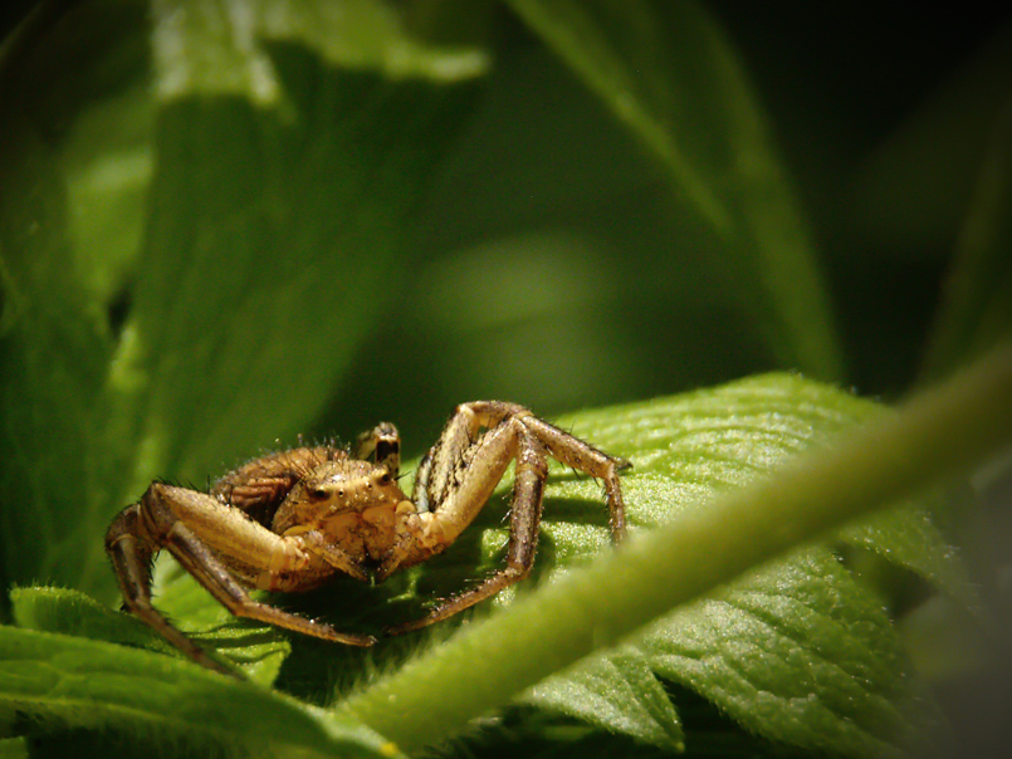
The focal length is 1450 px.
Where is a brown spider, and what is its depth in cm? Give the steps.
Position in the image: (350, 518)
Edges: (116, 567), (625, 461)
Span in the image = √((625 - 116)² + (567 - 461)²) = 520 px
True span ≈ 1.2 cm
Distance = focal length × true span / span in the image = 1450 × 1.2 / 520 = 3.3 cm
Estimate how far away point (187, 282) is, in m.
0.038
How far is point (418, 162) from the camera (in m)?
0.041
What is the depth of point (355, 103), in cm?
4.1
